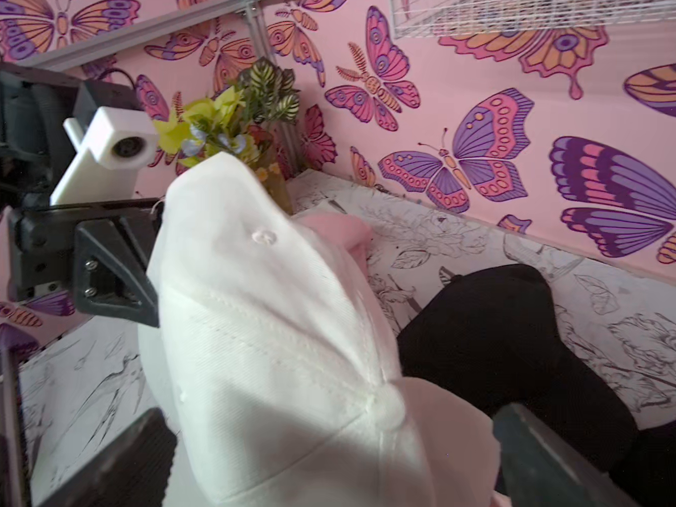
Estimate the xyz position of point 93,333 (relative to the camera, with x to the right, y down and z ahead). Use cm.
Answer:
(-45.1, 13.6, 62.8)

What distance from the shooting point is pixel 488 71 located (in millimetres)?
485

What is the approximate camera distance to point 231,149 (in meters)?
0.591

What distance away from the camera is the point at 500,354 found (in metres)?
0.363

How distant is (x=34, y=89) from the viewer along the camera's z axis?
236mm

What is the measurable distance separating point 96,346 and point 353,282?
0.651 meters

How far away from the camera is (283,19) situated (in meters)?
0.710

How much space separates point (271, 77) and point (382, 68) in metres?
0.215

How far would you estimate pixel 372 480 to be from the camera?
0.114 metres

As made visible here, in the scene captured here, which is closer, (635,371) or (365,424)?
(365,424)

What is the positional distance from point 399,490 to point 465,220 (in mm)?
564

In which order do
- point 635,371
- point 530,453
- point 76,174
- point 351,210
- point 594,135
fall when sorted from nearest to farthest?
point 530,453 < point 76,174 < point 635,371 < point 594,135 < point 351,210

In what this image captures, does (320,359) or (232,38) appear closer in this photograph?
(320,359)

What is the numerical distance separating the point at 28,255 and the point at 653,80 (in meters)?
0.597

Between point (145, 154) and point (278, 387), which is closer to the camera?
point (278, 387)

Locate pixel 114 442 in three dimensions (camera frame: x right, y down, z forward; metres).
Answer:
(-0.052, 0.041, 0.081)

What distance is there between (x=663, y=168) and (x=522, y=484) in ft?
1.616

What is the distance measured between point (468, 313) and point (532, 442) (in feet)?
1.044

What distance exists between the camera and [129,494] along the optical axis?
81 mm

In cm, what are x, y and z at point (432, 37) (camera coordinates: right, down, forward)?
(14.6, -31.3, 51.5)

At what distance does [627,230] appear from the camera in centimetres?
47.3

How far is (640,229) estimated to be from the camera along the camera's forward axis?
463 mm

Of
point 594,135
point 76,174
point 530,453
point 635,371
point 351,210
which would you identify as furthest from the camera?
point 351,210
